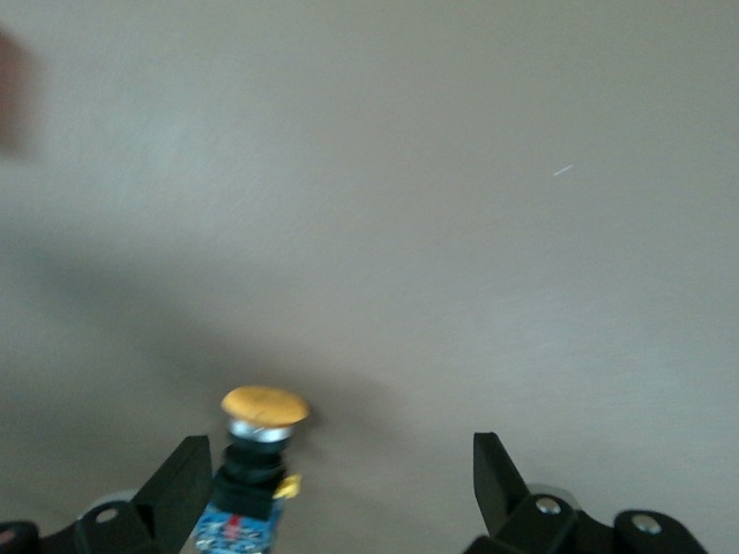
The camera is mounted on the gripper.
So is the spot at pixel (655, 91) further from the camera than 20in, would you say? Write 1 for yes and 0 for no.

0

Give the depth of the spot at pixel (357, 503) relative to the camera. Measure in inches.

9.7in.

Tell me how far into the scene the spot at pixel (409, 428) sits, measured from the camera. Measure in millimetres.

245mm.

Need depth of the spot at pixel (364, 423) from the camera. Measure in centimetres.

24.6cm.

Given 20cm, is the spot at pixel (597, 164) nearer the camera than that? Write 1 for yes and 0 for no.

0

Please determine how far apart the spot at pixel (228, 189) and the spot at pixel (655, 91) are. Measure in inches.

9.5in.

